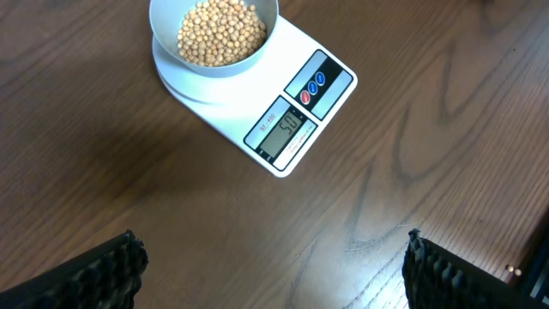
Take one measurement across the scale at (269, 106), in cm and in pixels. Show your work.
Real size ≈ 15.2 cm
Edge pixels: (208, 123), (287, 21)
Apparent size = √((287 − 208)² + (123 − 21)²) = 129 px
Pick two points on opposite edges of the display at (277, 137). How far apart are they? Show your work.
Real size ≈ 5.2 cm
Edge pixels: (267, 152), (295, 116)
Apparent size = √((295 − 267)² + (152 − 116)²) = 46 px
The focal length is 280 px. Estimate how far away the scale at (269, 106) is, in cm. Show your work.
Depth = focal length × real size ÷ apparent size = 280 × 15.2 ÷ 129 = 33.0 cm
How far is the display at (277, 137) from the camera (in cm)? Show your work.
Depth = focal length × real size ÷ apparent size = 280 × 5.2 ÷ 46 = 31.7 cm
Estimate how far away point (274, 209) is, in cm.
30.8
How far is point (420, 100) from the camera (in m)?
0.339
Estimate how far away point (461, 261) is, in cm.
7.5
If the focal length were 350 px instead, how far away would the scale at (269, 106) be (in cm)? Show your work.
Depth = focal length × real size ÷ apparent size = 350 × 15.2 ÷ 129 = 41.2 cm
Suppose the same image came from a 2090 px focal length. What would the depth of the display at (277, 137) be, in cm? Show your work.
Depth = focal length × real size ÷ apparent size = 2090 × 5.2 ÷ 46 = 236.3 cm
